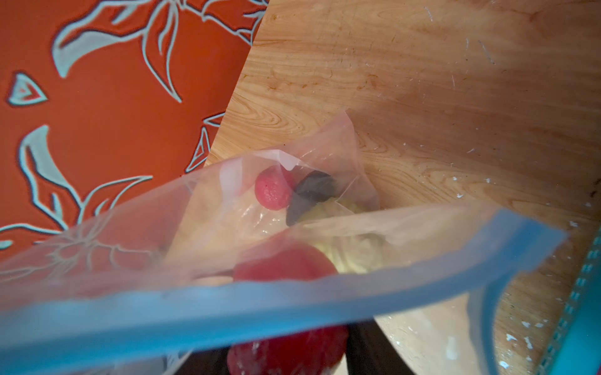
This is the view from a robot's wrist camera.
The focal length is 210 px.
Q1. What's the camera depth reading for the surface at (264, 111)? I need it in centimeters. Reply in plain English.
A1. Estimated at 40.0 centimeters.

Q2. What's the camera depth reading for the surface at (367, 65)? I need it in centimeters. Reply in plain English.
A2. Estimated at 30.7 centimeters.

Q3. What's the camera depth reading for the surface at (138, 109)? I need it in centimeters. Reply in plain English.
A3. Estimated at 39.5 centimeters.

Q4. What's the camera depth reading for the surface at (59, 25)? I need it in centimeters. Reply in plain English.
A4. Estimated at 29.3 centimeters.

